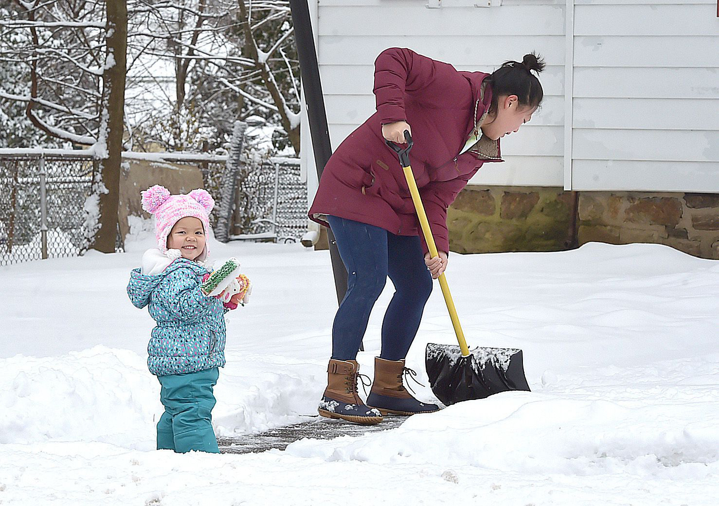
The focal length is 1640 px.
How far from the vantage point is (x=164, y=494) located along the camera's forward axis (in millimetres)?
3127

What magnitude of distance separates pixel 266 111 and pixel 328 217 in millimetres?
33025

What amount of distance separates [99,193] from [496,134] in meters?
13.9

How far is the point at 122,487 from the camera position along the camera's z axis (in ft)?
10.6

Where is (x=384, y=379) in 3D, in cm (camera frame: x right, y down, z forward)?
(10, 51, 657)

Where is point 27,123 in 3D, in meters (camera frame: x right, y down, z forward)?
(-6.14, -2.39, 30.25)

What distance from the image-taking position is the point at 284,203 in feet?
89.9

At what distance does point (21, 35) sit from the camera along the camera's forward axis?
27578 millimetres

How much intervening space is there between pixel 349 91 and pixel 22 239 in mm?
6586

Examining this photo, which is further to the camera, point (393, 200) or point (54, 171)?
point (54, 171)

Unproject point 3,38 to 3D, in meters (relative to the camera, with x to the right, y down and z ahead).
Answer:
(-5.85, -3.52, 26.87)

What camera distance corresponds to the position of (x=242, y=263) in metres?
16.7

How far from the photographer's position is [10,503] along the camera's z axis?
3.03 metres

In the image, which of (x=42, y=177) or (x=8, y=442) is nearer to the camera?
(x=8, y=442)

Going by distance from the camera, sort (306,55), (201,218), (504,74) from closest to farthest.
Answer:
1. (201,218)
2. (504,74)
3. (306,55)

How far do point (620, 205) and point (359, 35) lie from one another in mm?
2716

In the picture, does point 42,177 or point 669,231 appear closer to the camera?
point 669,231

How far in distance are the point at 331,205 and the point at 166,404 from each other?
145 cm

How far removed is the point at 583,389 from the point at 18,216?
46.0ft

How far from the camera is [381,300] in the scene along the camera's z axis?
11.7 m

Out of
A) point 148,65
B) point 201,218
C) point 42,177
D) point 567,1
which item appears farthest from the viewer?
point 148,65

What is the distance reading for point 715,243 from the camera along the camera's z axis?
13.7 metres

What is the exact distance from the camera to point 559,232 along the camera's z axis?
14641mm
